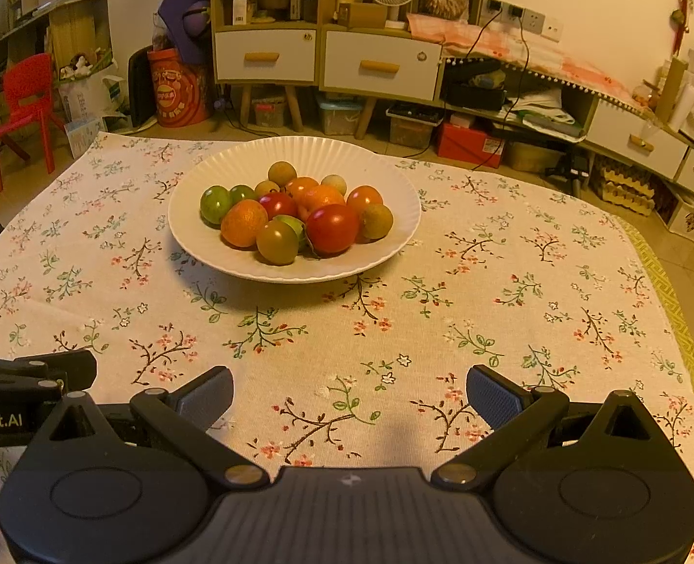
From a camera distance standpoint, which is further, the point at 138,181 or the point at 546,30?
the point at 546,30

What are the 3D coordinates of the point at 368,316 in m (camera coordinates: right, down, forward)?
(0.015, 0.024, 0.253)

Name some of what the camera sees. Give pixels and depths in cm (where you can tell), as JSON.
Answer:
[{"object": "red chair", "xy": [24, 99]}, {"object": "white ribbed bowl", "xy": [392, 245], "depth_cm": 25.8}, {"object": "table stand white-drawered cabinets", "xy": [322, 59], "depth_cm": 98.9}, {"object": "floral tablecloth", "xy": [498, 294], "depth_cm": 27.2}]

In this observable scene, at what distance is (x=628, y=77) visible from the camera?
929 millimetres

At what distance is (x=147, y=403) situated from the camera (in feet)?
0.239

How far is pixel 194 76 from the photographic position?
1.149 m

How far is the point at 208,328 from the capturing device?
0.794ft

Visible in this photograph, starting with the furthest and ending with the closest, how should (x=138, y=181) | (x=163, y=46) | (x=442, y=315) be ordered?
(x=163, y=46) > (x=138, y=181) > (x=442, y=315)

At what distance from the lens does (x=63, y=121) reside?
1137 mm

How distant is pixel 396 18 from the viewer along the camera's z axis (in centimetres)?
97.8

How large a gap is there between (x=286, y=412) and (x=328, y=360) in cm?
4.4

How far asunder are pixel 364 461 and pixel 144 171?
1.333ft

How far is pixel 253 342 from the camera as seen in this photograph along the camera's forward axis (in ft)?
0.759

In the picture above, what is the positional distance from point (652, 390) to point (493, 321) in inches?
6.23

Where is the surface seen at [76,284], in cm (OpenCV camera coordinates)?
(-24.1, 0.1, 25.6)

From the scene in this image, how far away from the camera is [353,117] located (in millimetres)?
1159

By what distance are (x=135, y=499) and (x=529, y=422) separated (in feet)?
0.253

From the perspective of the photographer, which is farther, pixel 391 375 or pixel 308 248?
pixel 308 248
